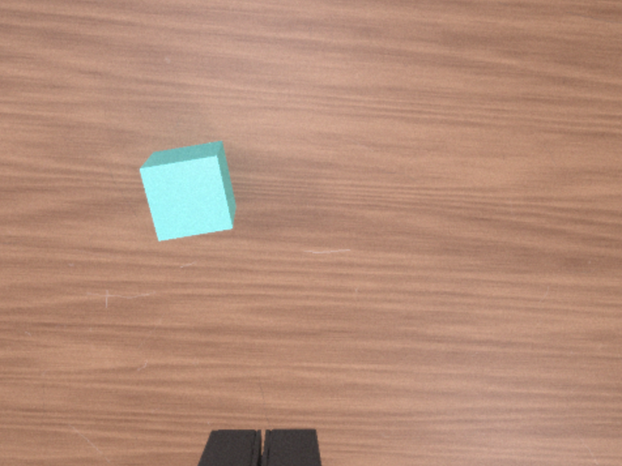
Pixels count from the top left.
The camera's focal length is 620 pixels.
Report the depth value at the cube @ (190, 191).

21.3 cm.

So how much further back is pixel (246, 402) than pixel (199, 133), then?

4.1 cm.

What's the straight distance from the cube @ (190, 191) over to pixel (373, 268)?

8.5 cm.

Where along the depth axis is pixel (373, 268), counting from the camera?

25.6 cm.

